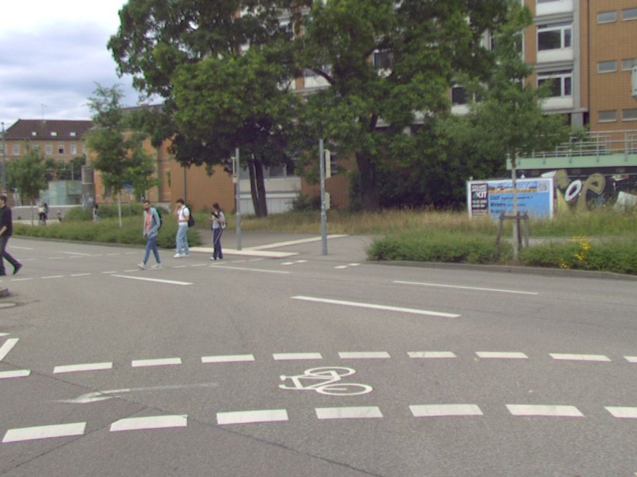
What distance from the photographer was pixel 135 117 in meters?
35.5

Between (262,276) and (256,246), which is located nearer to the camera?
(262,276)

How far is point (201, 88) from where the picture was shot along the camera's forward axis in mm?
28290

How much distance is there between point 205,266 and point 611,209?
46.8ft

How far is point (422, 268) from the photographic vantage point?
1659cm

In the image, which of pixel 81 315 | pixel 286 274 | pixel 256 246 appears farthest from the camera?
pixel 256 246

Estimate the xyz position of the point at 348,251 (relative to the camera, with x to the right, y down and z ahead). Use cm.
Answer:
(99, 42, 2174)

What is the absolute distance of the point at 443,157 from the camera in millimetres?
28253

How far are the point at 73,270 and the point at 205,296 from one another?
7.13 metres

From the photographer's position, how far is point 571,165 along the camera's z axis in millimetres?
24778

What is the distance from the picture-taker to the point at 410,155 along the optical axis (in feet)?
93.1

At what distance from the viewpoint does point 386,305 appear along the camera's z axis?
34.9 ft

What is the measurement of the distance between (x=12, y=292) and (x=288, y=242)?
14577 millimetres

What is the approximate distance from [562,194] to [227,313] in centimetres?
1881

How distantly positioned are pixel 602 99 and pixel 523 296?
141 ft

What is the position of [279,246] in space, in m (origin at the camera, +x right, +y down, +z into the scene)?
(-1.53, 0.29, 25.03)

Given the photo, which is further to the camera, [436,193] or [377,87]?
[436,193]

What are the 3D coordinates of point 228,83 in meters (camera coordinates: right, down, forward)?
(-3.88, -6.48, 27.58)

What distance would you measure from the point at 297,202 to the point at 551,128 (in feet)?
98.6

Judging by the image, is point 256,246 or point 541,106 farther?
point 256,246

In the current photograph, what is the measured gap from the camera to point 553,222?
22.7 m

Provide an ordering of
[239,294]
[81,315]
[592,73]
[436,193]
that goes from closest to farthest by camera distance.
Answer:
[81,315]
[239,294]
[436,193]
[592,73]

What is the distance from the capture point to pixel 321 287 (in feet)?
43.4
